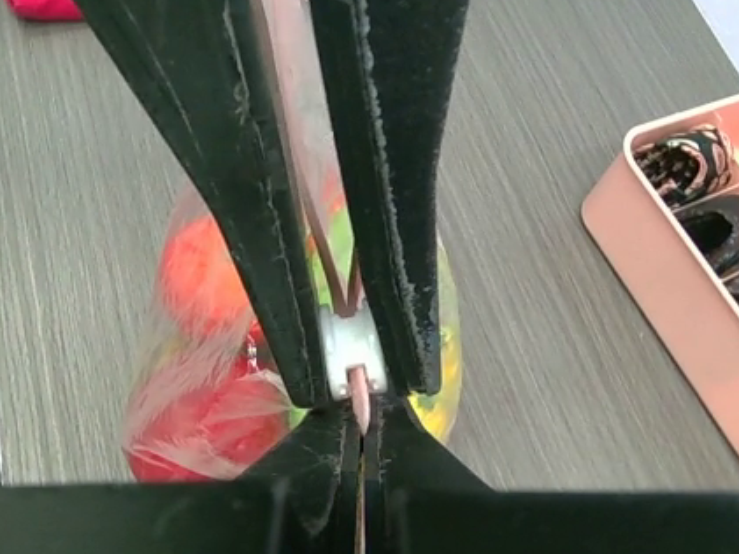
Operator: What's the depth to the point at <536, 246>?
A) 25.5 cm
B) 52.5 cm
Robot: B)
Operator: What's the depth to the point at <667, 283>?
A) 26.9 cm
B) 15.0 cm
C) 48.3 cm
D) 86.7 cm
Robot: C)
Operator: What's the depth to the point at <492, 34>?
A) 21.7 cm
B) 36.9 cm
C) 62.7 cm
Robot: C)
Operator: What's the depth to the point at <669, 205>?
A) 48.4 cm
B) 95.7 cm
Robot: A)
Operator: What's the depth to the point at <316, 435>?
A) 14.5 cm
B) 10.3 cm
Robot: B)
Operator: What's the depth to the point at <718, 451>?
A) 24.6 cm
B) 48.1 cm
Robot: B)
